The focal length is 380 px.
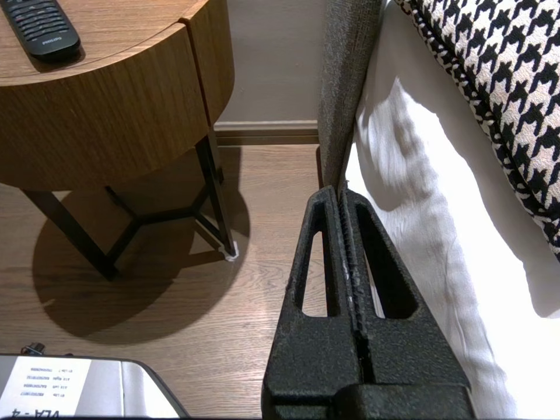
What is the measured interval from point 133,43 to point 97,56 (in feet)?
0.132

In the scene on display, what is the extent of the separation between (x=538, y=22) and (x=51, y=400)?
28.38 inches

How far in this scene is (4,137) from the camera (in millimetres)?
431

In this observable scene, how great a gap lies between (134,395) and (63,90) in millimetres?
423

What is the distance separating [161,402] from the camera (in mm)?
541

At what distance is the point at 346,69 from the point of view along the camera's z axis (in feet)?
1.893

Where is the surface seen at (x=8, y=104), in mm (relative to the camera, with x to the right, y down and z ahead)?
(-281, -109, 398)

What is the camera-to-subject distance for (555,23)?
0.248m

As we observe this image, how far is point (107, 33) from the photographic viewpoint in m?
0.430

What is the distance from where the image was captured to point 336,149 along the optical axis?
0.779 meters

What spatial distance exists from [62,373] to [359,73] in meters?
0.641

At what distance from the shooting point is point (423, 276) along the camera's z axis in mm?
342

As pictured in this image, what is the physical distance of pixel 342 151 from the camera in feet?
2.543

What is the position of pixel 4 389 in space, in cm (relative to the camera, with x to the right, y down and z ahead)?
(-40.6, 26.6, 56.7)

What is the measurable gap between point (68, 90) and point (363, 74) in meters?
0.397

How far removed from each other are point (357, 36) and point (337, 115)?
18.1 centimetres

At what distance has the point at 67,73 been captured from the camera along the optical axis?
0.393 m

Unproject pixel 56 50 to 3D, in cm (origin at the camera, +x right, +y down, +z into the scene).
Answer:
(-22.6, -16.2, 38.8)
